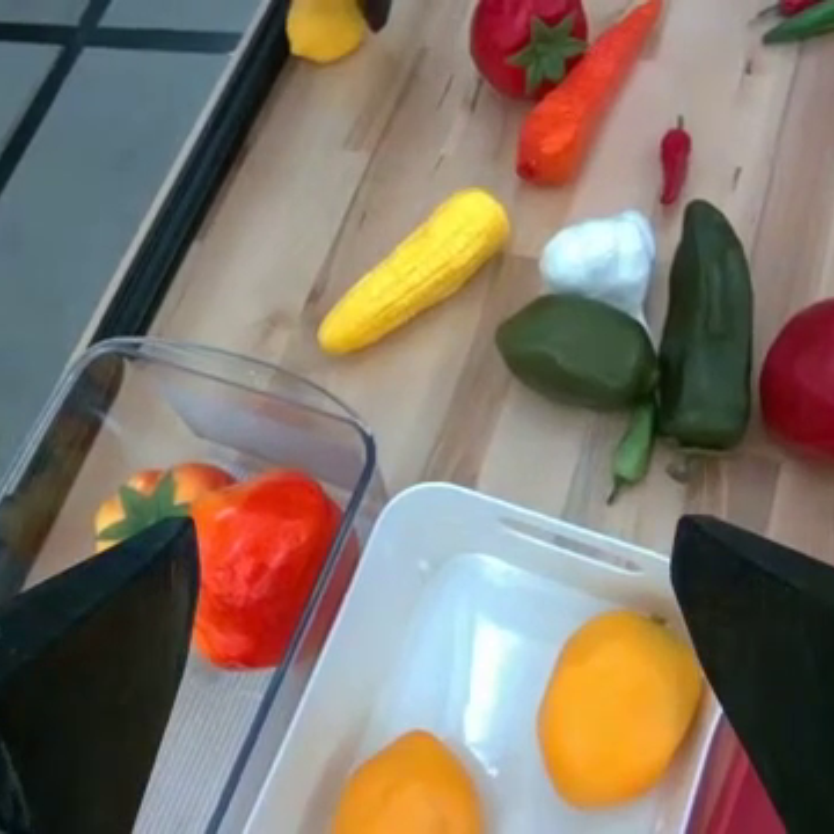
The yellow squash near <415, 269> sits 393 mm from the camera.
